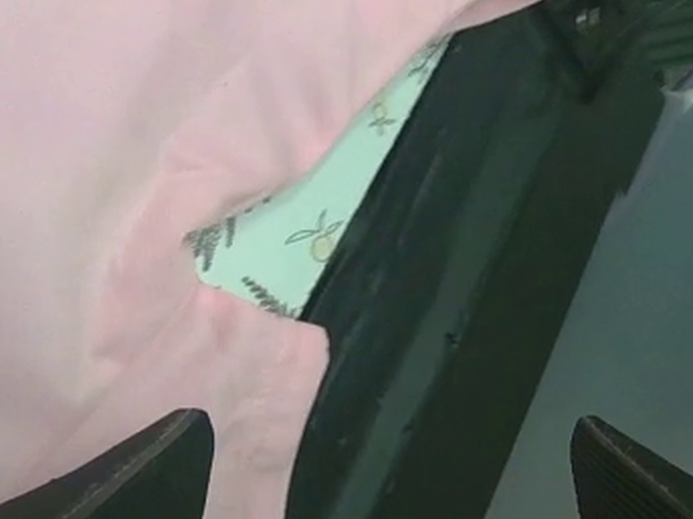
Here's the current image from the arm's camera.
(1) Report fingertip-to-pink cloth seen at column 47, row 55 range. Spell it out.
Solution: Twelve centimetres
